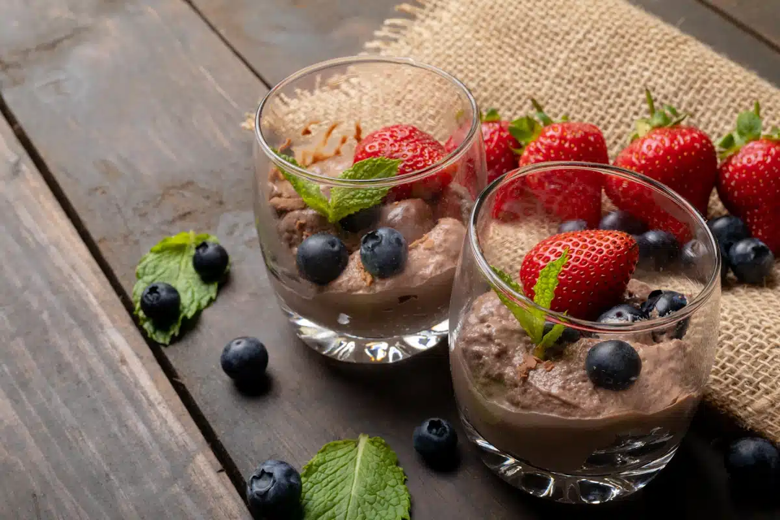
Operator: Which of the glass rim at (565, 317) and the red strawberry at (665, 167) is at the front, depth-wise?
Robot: The glass rim.
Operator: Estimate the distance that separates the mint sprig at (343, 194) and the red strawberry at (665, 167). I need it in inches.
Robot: 5.4 in.
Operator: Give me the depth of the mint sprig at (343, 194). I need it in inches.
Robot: 14.1 in.
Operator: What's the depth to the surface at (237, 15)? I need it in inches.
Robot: 22.2 in.
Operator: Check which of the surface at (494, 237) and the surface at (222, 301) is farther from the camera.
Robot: The surface at (222, 301).
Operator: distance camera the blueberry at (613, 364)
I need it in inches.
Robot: 12.5 in.
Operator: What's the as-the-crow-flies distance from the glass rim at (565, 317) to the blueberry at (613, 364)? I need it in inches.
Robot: 0.8 in.
